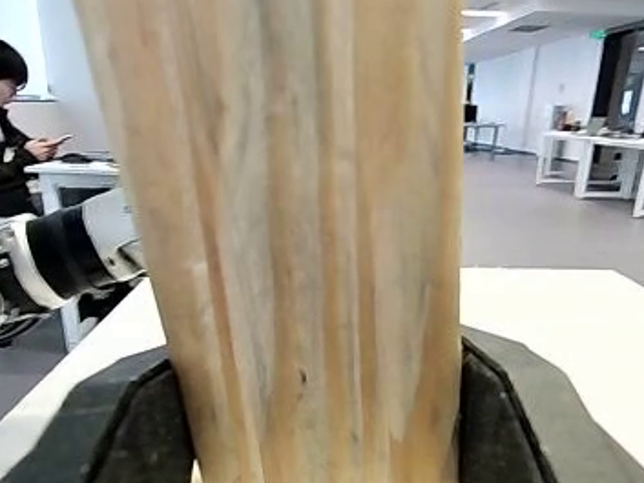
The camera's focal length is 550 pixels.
### what depth is the leg @ (x=307, y=294) at
a) 14.9 cm
b) 58.9 cm
c) 7.5 cm
d) 29.6 cm
c

### what depth is pixel (x=205, y=117) at
a) 3.5 cm
b) 7.2 cm
c) 0.8 cm
d) 1.7 cm
b

### what depth is pixel (x=185, y=102) at
a) 15.2 cm
b) 7.2 cm
b

### what depth is pixel (x=210, y=232) at
a) 11.9 cm
b) 7.4 cm
b

### what depth is pixel (x=84, y=6) at
a) 3.7 cm
b) 7.4 cm
b

### what depth is pixel (x=281, y=339) at
a) 7.6 cm
b) 1.6 cm
c) 0.7 cm
d) 3.5 cm
a

### Does pixel (x=320, y=325) lie beyond 4 cm of the camera?
a) Yes
b) No
a

